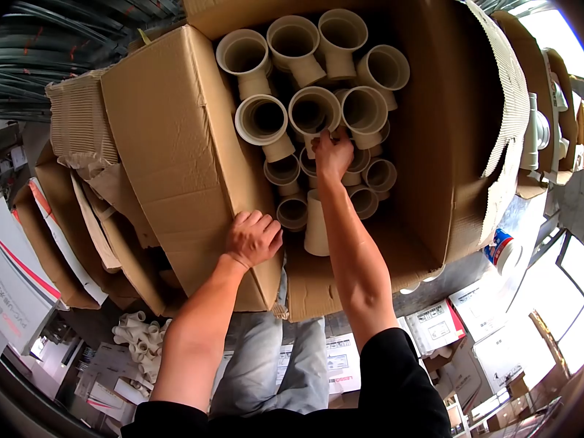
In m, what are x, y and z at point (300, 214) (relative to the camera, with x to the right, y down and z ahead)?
(0.035, -0.018, 0.883)

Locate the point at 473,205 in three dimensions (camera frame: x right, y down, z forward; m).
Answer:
(0.458, -0.030, 0.424)

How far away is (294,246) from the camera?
832mm

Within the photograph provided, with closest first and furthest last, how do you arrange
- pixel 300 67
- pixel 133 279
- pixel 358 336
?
pixel 358 336, pixel 300 67, pixel 133 279

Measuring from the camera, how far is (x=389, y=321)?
27.0 centimetres

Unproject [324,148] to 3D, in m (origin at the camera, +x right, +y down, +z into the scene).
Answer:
(0.065, -0.138, 0.421)

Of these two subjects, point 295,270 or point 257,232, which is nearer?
point 257,232

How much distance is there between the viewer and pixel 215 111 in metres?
0.368

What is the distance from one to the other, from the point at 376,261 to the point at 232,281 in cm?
25.6

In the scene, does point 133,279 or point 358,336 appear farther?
point 133,279

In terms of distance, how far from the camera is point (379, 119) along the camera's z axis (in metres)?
0.476

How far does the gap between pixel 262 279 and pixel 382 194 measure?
0.553 metres

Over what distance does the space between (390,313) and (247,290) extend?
36.1 centimetres

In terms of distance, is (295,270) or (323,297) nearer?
(323,297)

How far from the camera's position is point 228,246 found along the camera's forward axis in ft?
1.519

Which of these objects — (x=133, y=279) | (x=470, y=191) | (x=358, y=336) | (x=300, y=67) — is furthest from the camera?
(x=133, y=279)

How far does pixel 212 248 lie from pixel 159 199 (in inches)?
6.56

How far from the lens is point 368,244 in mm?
350

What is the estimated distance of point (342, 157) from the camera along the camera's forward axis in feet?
1.394

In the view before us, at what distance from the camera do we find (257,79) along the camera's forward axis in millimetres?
454

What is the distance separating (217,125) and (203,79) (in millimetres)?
95

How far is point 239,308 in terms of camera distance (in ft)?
1.834

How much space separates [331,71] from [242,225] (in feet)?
1.442
